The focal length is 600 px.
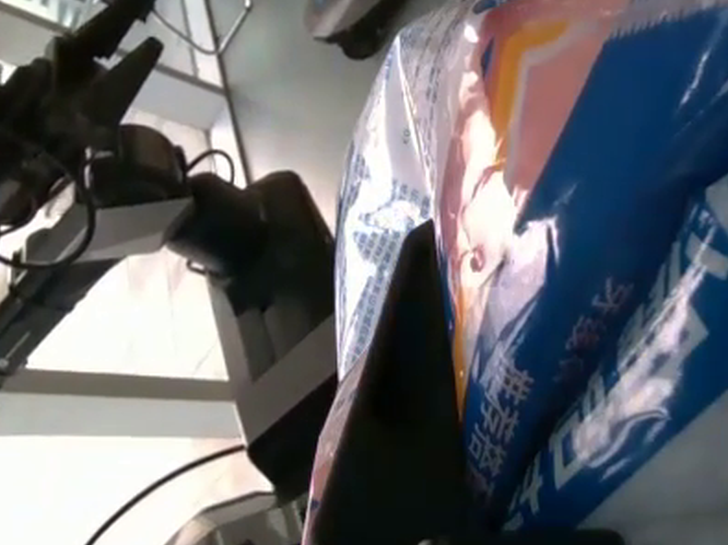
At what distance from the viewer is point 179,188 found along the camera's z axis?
0.545 metres

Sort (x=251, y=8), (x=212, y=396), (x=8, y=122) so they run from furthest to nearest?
(x=251, y=8) → (x=212, y=396) → (x=8, y=122)

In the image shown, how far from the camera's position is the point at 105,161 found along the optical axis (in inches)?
19.92

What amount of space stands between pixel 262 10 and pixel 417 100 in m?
3.039

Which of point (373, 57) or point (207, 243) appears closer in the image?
point (207, 243)

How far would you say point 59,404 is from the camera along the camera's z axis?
1.681 metres

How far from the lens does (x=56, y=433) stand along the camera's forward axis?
1.720 meters

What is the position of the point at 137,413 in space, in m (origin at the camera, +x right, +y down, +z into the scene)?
(-0.641, 0.404, 1.787)

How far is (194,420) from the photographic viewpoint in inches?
73.85

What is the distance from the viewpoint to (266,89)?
2636mm

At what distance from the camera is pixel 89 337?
1872mm

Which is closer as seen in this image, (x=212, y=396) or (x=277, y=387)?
(x=277, y=387)

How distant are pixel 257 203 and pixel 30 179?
18.8 centimetres

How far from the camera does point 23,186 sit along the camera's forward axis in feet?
1.642

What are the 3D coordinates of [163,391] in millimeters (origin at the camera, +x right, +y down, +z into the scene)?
(-581, 349, 1826)

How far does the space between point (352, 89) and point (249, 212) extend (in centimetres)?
163.5

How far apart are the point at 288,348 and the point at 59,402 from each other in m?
1.389
